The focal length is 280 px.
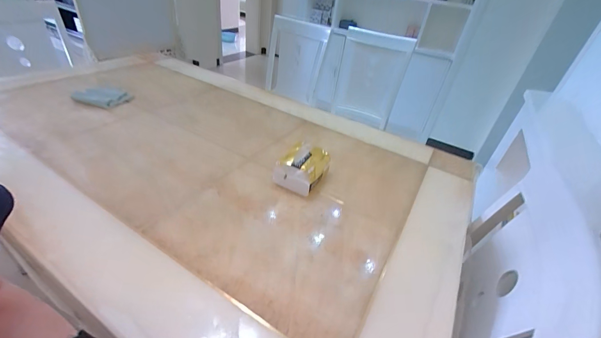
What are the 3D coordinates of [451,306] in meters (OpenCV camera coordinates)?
(0.250, 0.228, 0.469)

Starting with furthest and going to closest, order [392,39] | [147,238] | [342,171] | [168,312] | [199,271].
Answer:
[392,39], [342,171], [147,238], [199,271], [168,312]

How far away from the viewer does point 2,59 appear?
140.3 centimetres

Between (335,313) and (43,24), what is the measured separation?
79.91 inches

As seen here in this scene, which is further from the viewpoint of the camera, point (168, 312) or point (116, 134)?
point (116, 134)

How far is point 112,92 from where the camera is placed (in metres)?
0.98

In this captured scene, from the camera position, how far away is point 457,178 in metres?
0.80

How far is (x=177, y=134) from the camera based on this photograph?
84.4cm

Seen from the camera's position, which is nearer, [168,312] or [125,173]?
[168,312]

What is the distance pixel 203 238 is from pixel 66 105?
0.77 m

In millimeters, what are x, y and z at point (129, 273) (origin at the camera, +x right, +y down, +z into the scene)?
(-272, 167, 451)

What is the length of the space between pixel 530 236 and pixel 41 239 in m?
0.88

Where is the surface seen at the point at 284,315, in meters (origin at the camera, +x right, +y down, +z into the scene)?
(-0.023, 0.217, 0.420)

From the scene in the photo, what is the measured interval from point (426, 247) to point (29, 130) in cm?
105.3

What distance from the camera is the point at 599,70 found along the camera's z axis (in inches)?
49.45

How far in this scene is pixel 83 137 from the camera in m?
0.76

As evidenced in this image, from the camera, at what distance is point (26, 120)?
0.81 m

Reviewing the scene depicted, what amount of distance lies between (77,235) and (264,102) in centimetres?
70.8

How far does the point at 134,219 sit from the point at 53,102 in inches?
26.95

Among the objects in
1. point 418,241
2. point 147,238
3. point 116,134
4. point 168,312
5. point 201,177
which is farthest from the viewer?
point 116,134

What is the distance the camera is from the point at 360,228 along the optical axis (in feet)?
1.89

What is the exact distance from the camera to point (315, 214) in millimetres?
593

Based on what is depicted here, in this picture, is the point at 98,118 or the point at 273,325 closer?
the point at 273,325
